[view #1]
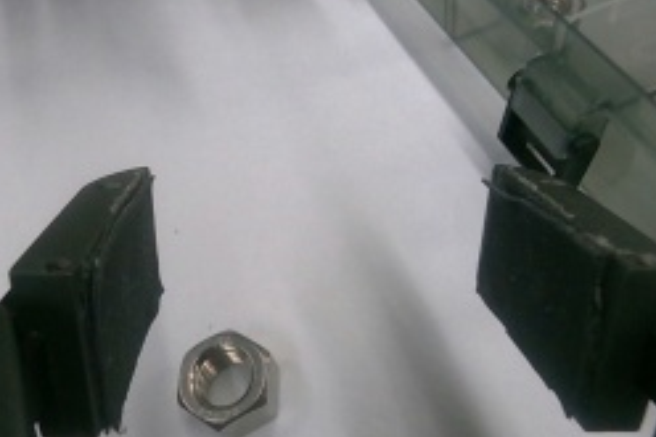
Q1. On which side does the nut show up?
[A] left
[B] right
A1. [A]

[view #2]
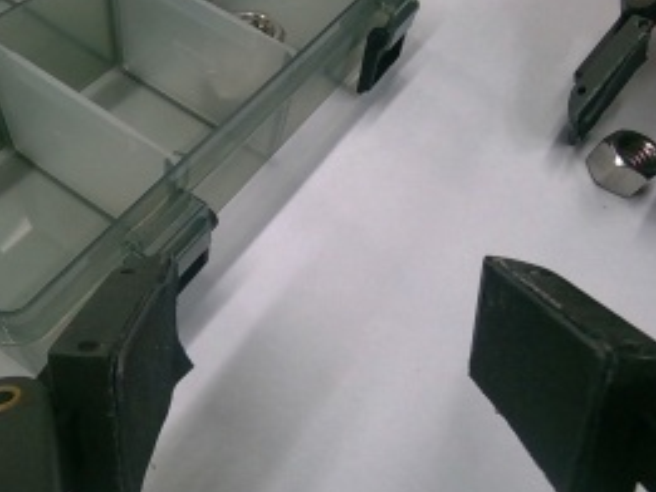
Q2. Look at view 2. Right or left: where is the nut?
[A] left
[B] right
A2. [B]

